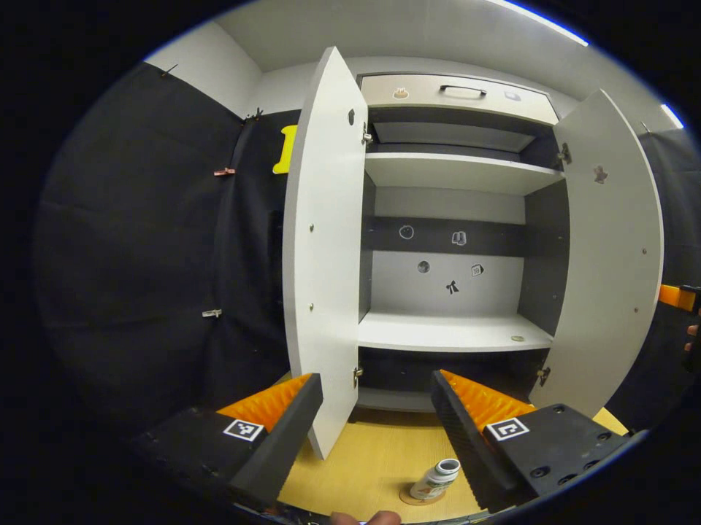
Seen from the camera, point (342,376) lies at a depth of 37.4 centimeters.
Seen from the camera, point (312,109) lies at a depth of 21.5 centimeters.
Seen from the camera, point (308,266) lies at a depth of 25.5 centimeters.
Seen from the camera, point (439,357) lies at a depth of 67.8 centimeters.
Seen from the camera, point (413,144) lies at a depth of 65.6 centimeters.
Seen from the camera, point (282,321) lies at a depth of 103.7 centimeters.
